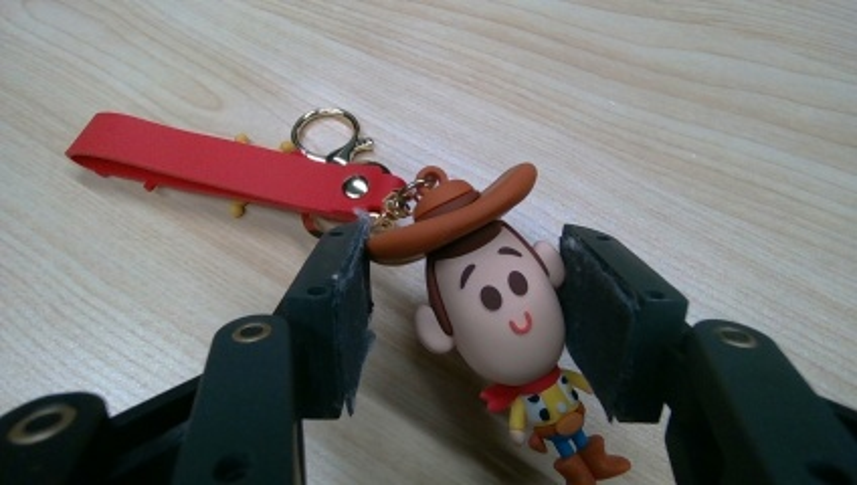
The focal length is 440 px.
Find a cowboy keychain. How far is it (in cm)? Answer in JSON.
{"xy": [490, 316], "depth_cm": 8.6}
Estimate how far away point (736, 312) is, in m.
0.130
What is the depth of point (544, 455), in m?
0.114
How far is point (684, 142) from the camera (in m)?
0.154
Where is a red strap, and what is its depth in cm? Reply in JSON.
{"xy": [126, 146], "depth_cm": 13.6}
